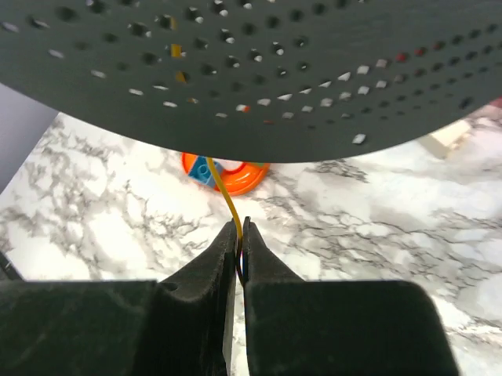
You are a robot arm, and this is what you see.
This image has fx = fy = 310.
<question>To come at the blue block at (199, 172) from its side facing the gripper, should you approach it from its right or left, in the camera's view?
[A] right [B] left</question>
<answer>A</answer>
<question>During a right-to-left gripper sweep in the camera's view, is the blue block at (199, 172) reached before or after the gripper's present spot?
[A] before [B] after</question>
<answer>B</answer>
